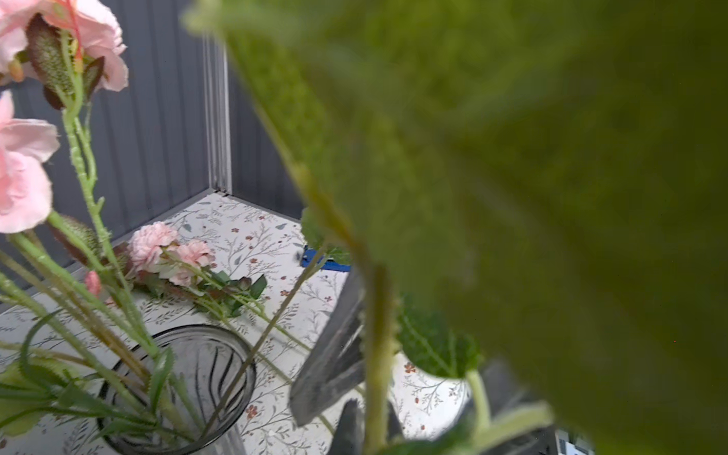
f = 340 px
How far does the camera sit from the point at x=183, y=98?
73.5cm.
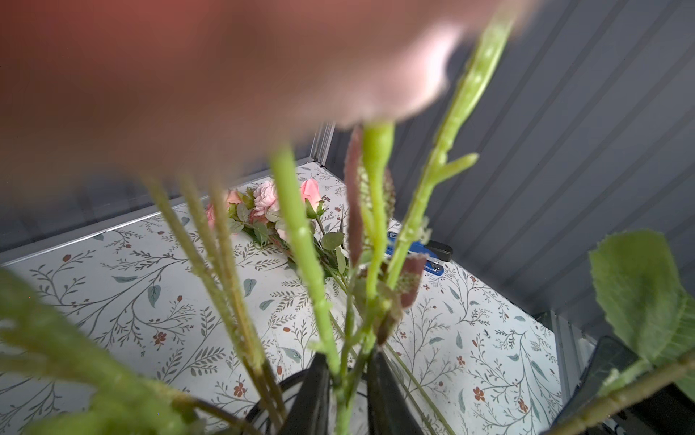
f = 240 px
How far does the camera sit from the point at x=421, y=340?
40.5cm.
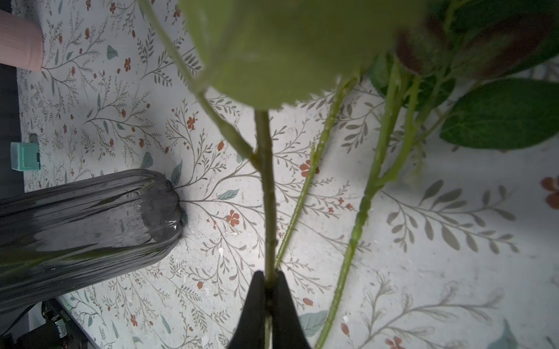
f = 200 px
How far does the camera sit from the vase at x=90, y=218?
15.9cm.
